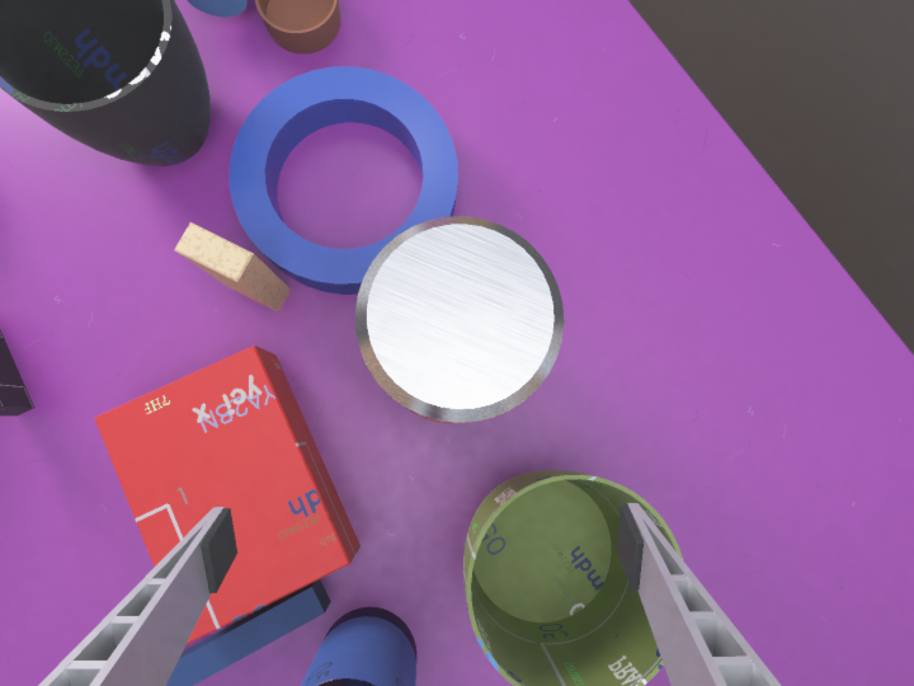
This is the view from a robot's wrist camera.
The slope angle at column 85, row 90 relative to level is 74 deg.
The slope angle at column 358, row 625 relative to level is 90 deg.
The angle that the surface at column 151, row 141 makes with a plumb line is 7 deg.
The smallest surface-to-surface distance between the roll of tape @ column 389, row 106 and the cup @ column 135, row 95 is 0.016 m.
